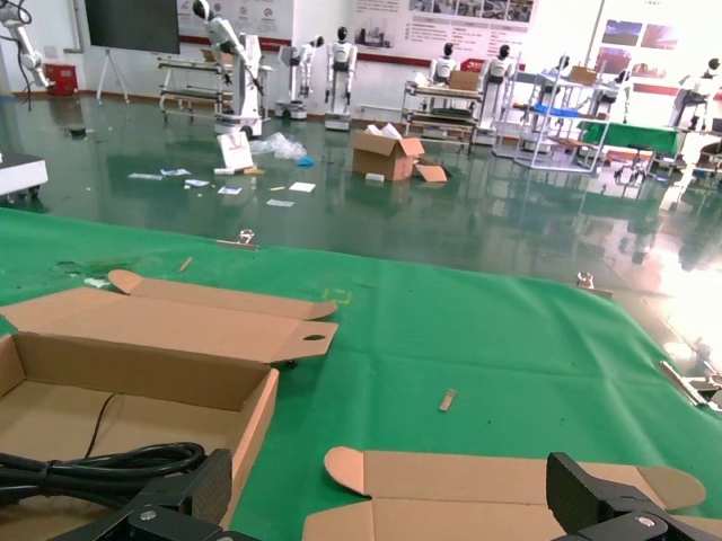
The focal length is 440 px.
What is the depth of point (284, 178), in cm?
388.0
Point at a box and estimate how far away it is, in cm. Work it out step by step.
Location: (379, 154)
Endpoints: (353, 154), (413, 160)
Size in pixels = √((413 − 353)² + (160 − 154)²) = 60 px
Actual size ≈ 57.2 cm
Distance = focal length × actual size ÷ size in pixels = 440 × 57.2 ÷ 60 = 419.5 cm
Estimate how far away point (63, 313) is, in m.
0.441
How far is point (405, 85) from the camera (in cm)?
546.5
